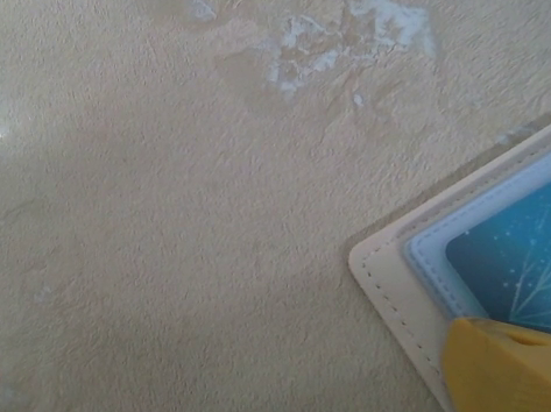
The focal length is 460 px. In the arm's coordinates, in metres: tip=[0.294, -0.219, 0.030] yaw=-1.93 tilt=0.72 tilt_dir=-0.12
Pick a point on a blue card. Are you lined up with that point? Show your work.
Blue card: pixel (521, 261)
Where the gripper would land if lowered straight down: (226, 335)
Error right in the picture ≈ 0.063 m
Error up in the picture ≈ 0.016 m
Picture right, in the arm's axes = (cos(yaw), sin(yaw)) = (cos(-1.93), sin(-1.93)) = (-0.352, -0.936)
Picture up, in the arm's axes = (-sin(yaw), cos(yaw)) = (0.936, -0.352)
Move = error right × picture right + error up × picture up = 0.063 × (-0.352, -0.936) + 0.016 × (0.936, -0.352) = (-0.007, -0.065) m
Goal = tip + move = (0.294, -0.219) + (-0.007, -0.065) = (0.287, -0.284) m
Length of the move = √((-0.007)² + (-0.065)²) = 0.065 m
Lined up (within 0.02 m)? 0.065 ≥ 0.02, so no
